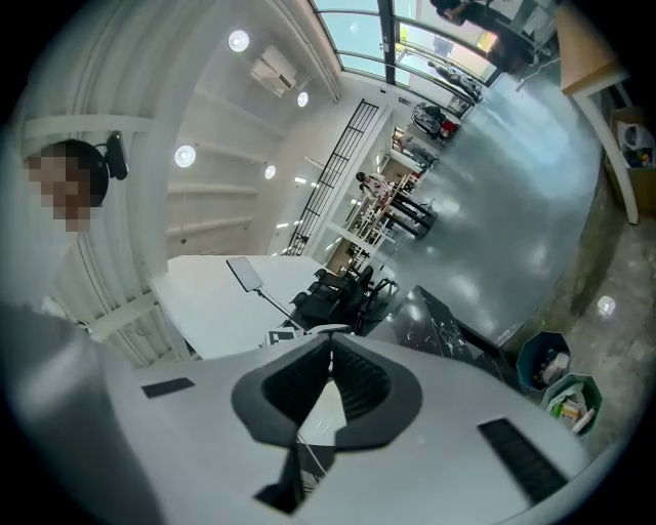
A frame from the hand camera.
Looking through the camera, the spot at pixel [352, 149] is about 199 in away.
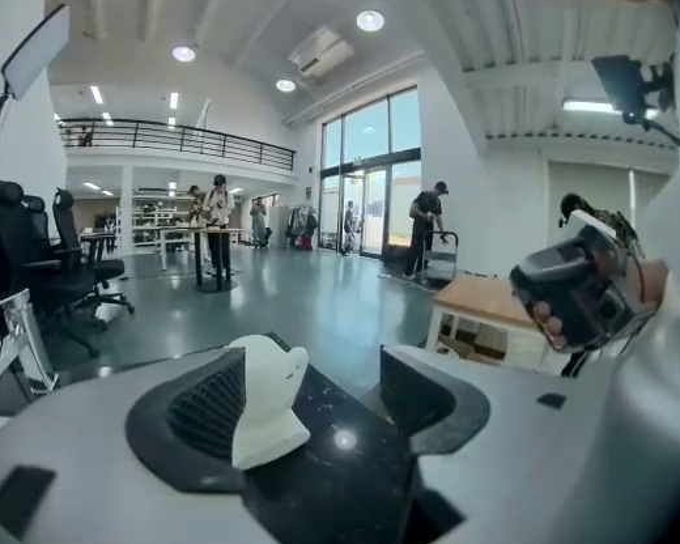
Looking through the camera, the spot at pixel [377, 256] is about 204 in away.
